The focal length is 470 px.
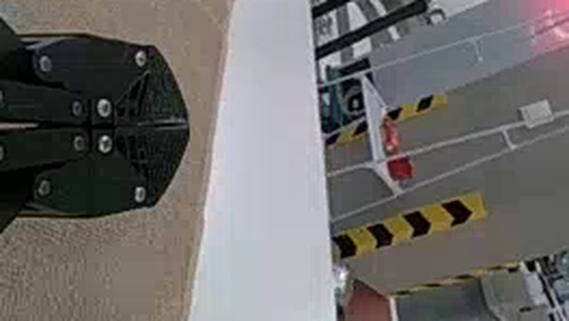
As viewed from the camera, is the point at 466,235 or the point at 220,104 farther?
the point at 466,235

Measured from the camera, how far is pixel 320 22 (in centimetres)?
350.9

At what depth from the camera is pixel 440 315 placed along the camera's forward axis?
12.573 ft

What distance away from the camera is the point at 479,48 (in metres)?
2.321

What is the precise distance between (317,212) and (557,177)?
1712mm

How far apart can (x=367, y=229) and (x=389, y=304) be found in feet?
3.040

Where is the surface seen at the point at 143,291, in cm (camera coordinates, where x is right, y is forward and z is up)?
(-7.8, 28.0, -7.3)

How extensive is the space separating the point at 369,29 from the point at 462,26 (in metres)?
0.692

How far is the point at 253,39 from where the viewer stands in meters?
0.528

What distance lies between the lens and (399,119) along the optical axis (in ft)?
8.019

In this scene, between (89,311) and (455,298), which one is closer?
(89,311)

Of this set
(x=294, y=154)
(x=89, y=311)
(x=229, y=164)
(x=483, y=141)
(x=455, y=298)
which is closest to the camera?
(x=89, y=311)

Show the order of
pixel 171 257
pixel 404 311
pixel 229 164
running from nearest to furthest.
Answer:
pixel 171 257, pixel 229 164, pixel 404 311

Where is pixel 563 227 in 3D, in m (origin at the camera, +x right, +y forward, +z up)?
(1.356, 2.150, -0.330)

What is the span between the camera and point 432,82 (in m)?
2.453

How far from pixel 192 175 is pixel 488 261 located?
244.6 cm

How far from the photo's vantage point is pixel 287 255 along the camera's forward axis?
434 mm

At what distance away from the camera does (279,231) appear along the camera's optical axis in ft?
1.427

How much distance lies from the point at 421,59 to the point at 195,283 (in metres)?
2.487

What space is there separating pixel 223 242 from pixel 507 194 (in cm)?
186.9

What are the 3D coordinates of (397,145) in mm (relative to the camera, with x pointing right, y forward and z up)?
(528, 2134, 71)

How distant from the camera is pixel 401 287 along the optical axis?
2711mm

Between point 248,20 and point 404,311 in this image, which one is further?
point 404,311
